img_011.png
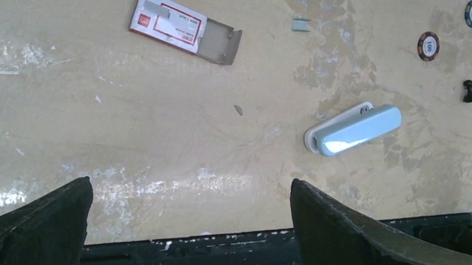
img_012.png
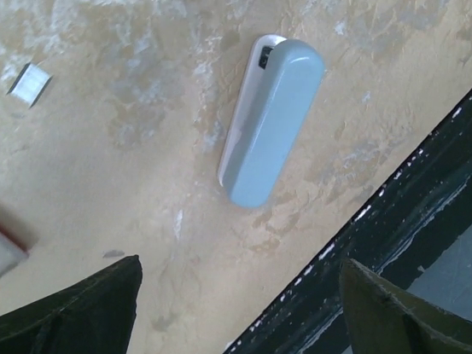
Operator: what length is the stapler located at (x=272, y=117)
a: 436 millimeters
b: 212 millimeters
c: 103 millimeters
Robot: c: 103 millimeters
